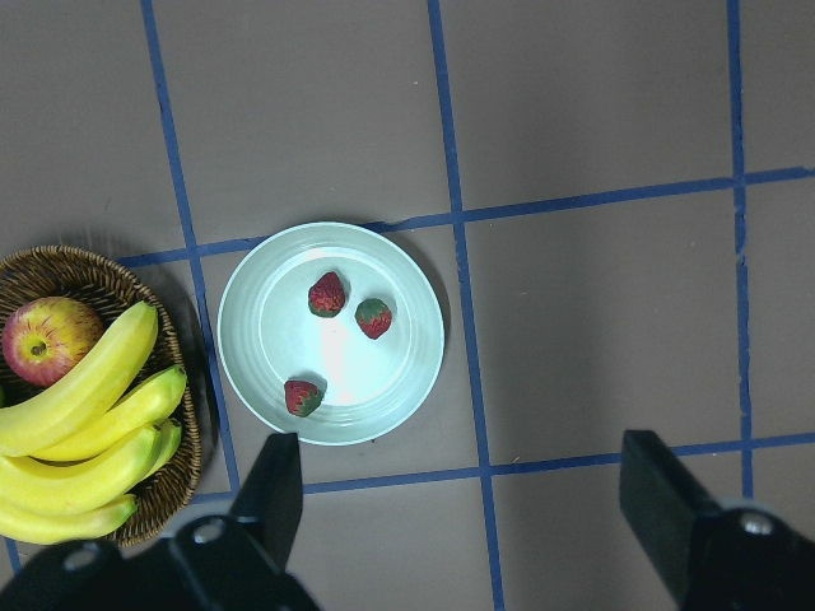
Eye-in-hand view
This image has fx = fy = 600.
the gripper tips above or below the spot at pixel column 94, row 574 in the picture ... above
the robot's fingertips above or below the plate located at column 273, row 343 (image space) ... below
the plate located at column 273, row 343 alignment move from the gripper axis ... left: 15.1 cm; down: 7.5 cm
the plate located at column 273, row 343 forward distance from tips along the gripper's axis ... 37.0 cm
